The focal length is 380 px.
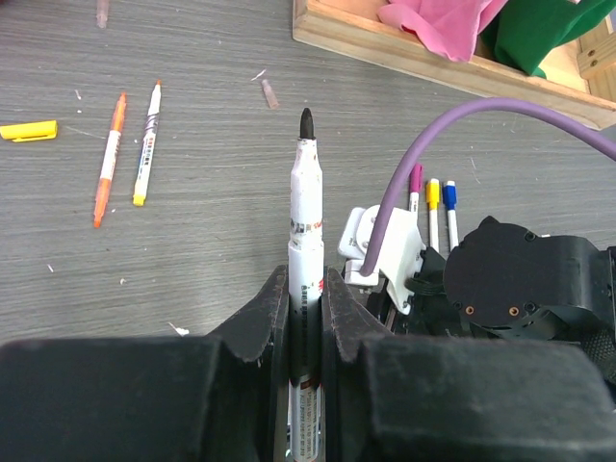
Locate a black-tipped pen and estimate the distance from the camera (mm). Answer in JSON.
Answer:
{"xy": [306, 192], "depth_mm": 96}

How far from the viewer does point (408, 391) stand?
0.032 metres

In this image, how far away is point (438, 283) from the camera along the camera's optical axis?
0.281 meters

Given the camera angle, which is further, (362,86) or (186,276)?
(362,86)

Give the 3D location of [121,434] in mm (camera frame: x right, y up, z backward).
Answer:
(-15, -16, -30)

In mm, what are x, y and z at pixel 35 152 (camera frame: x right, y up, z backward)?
(-241, 71, -328)

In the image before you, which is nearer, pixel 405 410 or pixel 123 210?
pixel 405 410

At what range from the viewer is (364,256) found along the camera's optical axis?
9.62 inches

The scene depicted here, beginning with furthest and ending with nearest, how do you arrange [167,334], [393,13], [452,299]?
[393,13] → [167,334] → [452,299]

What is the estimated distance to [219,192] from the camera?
0.381 meters

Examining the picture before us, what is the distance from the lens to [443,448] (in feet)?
0.097

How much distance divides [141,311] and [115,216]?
0.294 feet

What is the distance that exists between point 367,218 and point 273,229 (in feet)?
0.489

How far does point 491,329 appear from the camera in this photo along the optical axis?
0.186 metres

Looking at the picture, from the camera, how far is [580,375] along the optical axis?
3.3 cm

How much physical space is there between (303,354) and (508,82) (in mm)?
564

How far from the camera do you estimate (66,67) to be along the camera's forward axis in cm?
35.5

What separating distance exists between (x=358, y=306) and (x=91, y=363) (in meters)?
0.077
